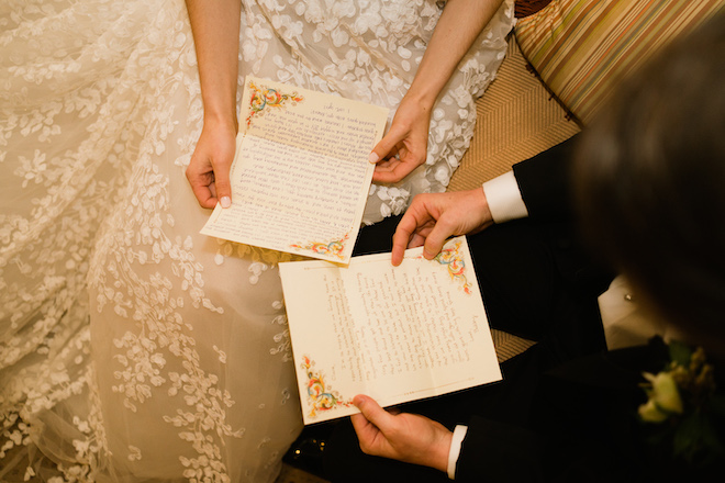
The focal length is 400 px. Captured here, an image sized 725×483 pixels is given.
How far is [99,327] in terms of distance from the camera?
1021 mm

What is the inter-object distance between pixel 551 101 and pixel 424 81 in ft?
1.34

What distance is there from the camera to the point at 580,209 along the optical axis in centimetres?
48

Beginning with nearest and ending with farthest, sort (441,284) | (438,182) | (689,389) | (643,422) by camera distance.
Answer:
(689,389) < (643,422) < (441,284) < (438,182)

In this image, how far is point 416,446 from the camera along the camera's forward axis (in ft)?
2.33

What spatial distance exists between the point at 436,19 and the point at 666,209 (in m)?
0.77

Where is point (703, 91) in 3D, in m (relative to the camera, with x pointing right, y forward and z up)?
(0.31, 0.36, 0.14)

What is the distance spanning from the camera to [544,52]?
3.31 ft

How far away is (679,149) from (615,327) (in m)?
0.49

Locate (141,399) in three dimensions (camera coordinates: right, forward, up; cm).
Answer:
(-54, 98, -39)

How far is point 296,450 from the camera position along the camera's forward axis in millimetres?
1221

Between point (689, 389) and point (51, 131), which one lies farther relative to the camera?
point (51, 131)

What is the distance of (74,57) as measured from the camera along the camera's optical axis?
40.5 inches

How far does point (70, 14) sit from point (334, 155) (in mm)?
786

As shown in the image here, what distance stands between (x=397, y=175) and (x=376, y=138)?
90 mm

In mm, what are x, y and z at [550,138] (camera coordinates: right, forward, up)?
(488, 1037, 266)

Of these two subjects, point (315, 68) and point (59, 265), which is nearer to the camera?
point (315, 68)

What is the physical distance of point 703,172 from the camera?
1.18ft

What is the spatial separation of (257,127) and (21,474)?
1263mm

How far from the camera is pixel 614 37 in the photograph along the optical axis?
86 cm

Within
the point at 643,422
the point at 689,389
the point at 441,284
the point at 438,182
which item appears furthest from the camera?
the point at 438,182

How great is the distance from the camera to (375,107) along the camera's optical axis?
2.82 ft

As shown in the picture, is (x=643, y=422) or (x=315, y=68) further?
(x=315, y=68)
